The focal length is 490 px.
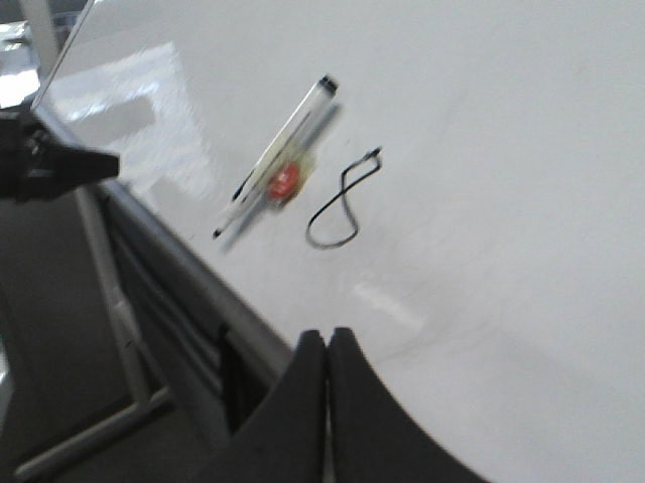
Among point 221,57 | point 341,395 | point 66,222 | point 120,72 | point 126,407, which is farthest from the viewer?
point 126,407

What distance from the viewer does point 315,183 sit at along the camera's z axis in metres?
0.343

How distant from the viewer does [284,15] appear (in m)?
0.430

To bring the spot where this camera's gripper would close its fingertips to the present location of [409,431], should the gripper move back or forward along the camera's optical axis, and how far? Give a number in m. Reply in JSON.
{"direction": "back", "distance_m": 0.045}

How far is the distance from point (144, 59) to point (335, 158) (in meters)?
0.377

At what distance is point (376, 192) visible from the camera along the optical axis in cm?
30.6

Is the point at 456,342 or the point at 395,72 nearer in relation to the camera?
the point at 456,342

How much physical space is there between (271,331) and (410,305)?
0.103 metres

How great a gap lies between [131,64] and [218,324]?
409 millimetres

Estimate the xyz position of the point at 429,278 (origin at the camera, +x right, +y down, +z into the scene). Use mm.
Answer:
(55, 25, 264)

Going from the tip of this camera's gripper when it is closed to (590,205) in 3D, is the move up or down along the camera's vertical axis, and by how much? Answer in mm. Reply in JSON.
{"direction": "up", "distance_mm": 43}

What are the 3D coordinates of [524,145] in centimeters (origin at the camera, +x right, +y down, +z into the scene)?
(10.1, -4.4, 25.4)

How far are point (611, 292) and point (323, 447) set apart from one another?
18.3cm

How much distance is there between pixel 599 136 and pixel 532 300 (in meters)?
0.083

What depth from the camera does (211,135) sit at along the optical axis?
451 mm

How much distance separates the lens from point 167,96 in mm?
532

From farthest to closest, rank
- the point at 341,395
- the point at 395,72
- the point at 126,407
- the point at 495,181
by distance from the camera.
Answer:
the point at 126,407 > the point at 395,72 > the point at 495,181 > the point at 341,395

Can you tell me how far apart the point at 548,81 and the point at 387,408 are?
232 millimetres

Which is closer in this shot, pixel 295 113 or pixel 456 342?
pixel 456 342

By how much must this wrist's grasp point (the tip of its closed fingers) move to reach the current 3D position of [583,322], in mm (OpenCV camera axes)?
(108, 7, 95)

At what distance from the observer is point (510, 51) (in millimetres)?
277

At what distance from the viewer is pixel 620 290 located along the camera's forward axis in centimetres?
20.7

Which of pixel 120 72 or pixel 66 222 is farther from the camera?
pixel 66 222

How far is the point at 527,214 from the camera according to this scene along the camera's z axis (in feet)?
0.791

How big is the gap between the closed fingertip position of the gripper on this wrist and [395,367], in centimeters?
15.3

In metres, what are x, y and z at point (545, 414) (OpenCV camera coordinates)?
(0.092, 0.077, 0.210)

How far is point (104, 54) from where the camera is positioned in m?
0.690
